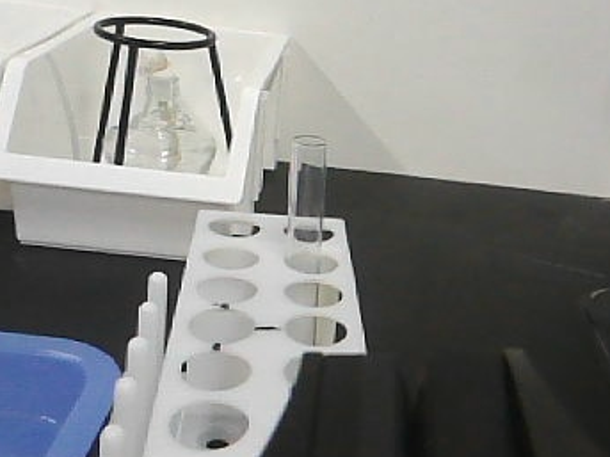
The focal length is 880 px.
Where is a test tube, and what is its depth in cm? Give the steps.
Location: (308, 148)
Edge pixels: (304, 271), (308, 136)
Apparent size = √((308 − 304)² + (271 − 136)²) = 135 px
Actual size ≈ 5.9 cm
Distance = focal length × actual size ÷ apparent size = 880 × 5.9 ÷ 135 = 38.5 cm
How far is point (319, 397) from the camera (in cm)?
9.9
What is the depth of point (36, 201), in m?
0.55
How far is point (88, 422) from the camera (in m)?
0.36
